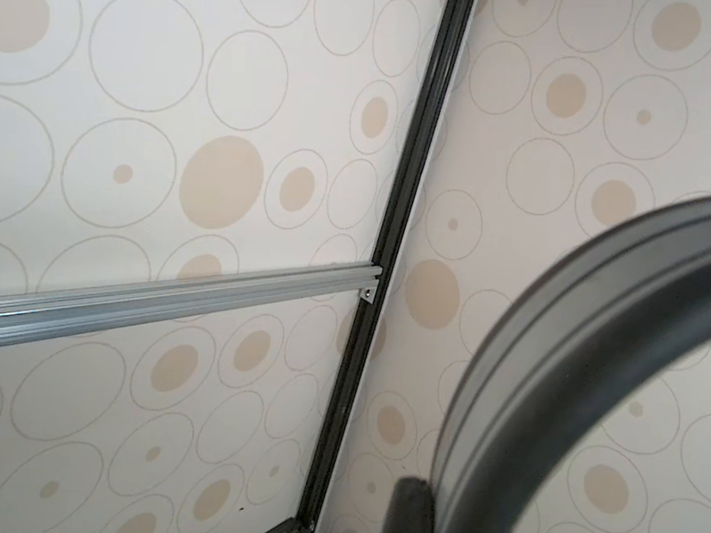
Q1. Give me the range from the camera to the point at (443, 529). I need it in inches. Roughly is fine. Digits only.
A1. 3

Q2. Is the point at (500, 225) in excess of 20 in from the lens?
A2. yes

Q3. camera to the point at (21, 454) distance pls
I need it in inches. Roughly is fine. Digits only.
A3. 24

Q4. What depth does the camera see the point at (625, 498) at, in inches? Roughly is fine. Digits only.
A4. 27

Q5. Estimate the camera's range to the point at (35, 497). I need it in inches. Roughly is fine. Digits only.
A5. 25

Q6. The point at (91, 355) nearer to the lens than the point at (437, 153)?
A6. yes

